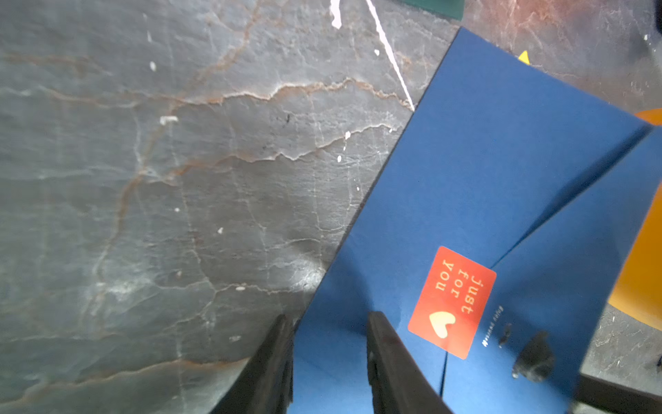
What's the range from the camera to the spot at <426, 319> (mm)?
109 mm
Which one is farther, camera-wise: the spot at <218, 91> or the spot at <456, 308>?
the spot at <456, 308>
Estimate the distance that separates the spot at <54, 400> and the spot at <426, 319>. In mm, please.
134 mm
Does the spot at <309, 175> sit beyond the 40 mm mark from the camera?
yes
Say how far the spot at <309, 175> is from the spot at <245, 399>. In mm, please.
67 mm
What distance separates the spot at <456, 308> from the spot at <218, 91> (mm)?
133 mm
